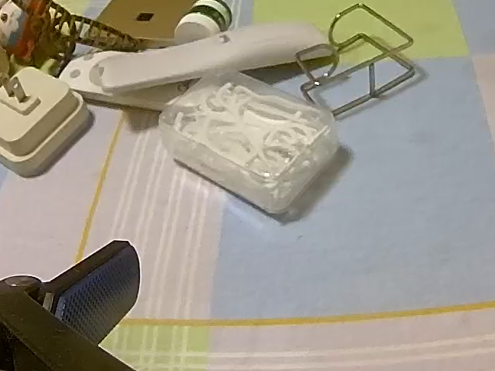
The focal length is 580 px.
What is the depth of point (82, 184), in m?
0.31
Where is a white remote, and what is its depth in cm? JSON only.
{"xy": [261, 45], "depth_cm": 35.0}
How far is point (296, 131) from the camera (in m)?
0.30
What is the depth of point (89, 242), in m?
0.28
